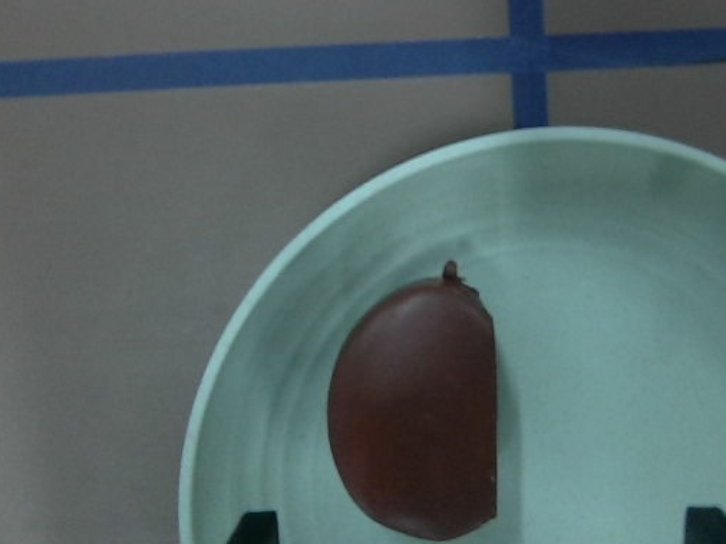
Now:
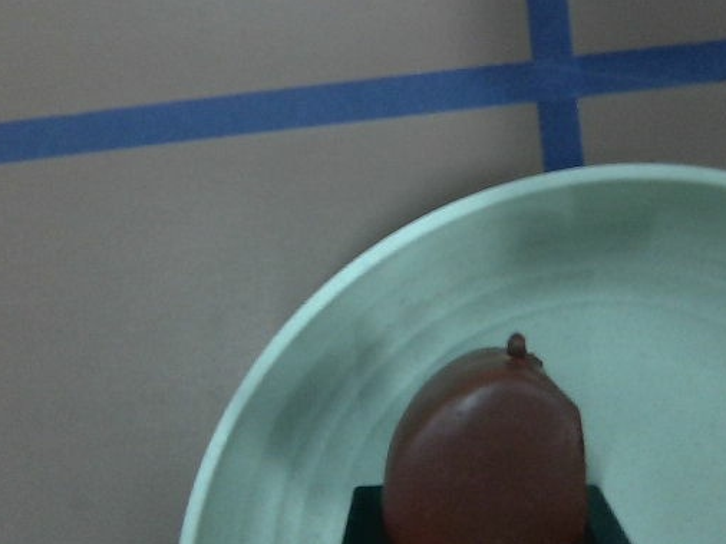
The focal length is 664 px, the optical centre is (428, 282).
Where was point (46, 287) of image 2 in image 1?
[77, 208]
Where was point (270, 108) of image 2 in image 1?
[281, 64]
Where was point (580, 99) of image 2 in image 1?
[548, 73]
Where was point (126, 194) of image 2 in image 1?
[152, 131]
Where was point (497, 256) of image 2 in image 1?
[468, 201]
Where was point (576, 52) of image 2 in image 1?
[547, 32]
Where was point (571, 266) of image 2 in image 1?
[531, 215]
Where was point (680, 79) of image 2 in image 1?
[635, 62]
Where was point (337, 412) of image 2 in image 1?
[325, 328]
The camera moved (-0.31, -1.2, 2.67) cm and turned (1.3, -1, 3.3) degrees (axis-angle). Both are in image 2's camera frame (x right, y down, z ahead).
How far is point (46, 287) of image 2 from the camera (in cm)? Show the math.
Match in image 1: (77, 208)
Lens distortion: small
With the camera's turn undone = (77, 208) rotated by (-1.3, 1, -3.3) degrees = (89, 244)
Parallax in x = 89 - 46 = 43 px
Pixels from centre = 89 - 428 = -339 px
Depth = (focal length × move right - pixels from centre × move ahead) / parallax = (664 × (-0.31) - (-339) × 2.67) / 43 = (-205.84 - (-905.13)) / 43 = 699.29 / 43 = 16.3 cm
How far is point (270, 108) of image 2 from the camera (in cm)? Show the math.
Match in image 1: (281, 64)
Lens distortion: small
With the camera's turn undone = (281, 64) rotated by (-1.3, 1, -3.3) degrees = (282, 90)
Parallax in y = 90 - 108 = -18 px
Pixels from centre = 90 - 282 = -192 px
Depth = (focal length × move down - pixels from centre × move ahead) / parallax = (664 × (-1.2) - (-192) × 2.67) / (-18) = (-796.8 - (-512.64)) / (-18) = -284.16 / (-18) = 15.8 cm
